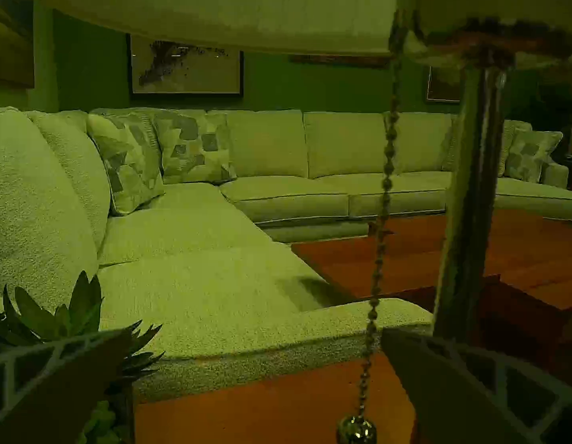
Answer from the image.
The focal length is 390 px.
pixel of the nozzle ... Nozzle not found
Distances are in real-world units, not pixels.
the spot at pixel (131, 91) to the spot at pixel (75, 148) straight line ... 1.53 meters
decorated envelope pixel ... Not in view
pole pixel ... (469, 191)
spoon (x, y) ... Not in the image
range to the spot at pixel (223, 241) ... 1.21 meters
